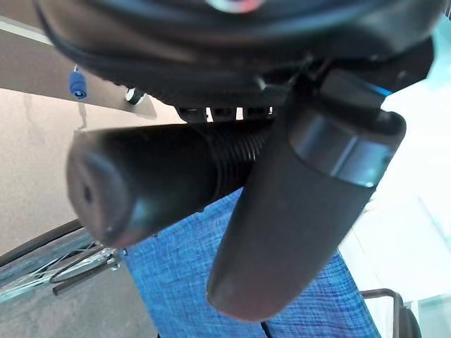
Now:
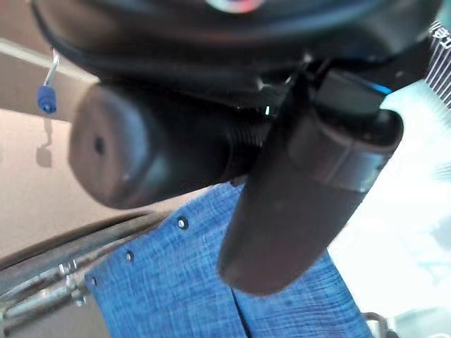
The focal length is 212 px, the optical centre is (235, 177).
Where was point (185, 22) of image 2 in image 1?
on the gripper
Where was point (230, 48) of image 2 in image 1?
on the gripper
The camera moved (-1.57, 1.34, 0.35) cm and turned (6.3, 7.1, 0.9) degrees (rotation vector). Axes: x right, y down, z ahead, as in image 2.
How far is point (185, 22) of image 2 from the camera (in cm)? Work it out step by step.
Same point in image 1: it moves with the camera, so can't triangulate
Estimated depth ≈ 4.3 cm
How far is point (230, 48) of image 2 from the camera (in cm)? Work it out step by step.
Same point in image 1: it moves with the camera, so can't triangulate
Estimated depth ≈ 5.0 cm
